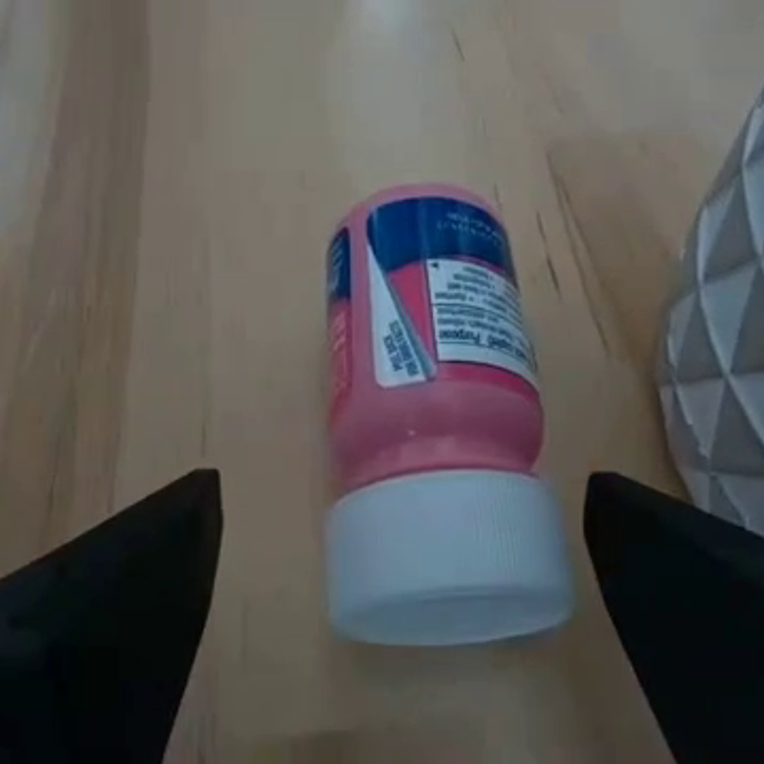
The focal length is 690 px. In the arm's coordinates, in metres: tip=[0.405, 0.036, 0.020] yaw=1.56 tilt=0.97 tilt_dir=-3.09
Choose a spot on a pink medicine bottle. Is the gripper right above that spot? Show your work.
Pink medicine bottle: at (446, 548)
Where the gripper would land: (418, 508)
Gap right in the image ≈ 0.003 m
Gap up in the image ≈ -0.012 m
Image right, in the arm's axes = (cos(yaw), sin(yaw)) = (cos(1.56), sin(1.56)) = (0.011, 1.000)
Image up, in the arm's axes = (-sin(yaw), cos(yaw)) = (-1.000, 0.011)
Move = gap right × image right + gap up × image up = 0.003 × (0.011, 1.000) + (-0.012) × (-1.000, 0.011) = (0.012, 0.003) m
Goal = tip + move = (0.405, 0.036) + (0.012, 0.003) = (0.417, 0.039) m
Length of the move = √(0.012² + 0.003²) = 0.012 m
Lined up (within 0.02 m)? 0.012 < 0.02, so yes
